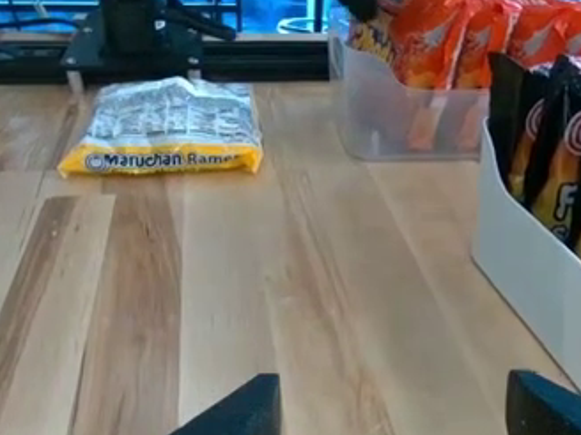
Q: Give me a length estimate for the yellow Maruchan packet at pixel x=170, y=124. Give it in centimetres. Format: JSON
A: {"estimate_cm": 11.9}
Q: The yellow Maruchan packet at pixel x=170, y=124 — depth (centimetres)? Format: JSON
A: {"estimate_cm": 40.6}
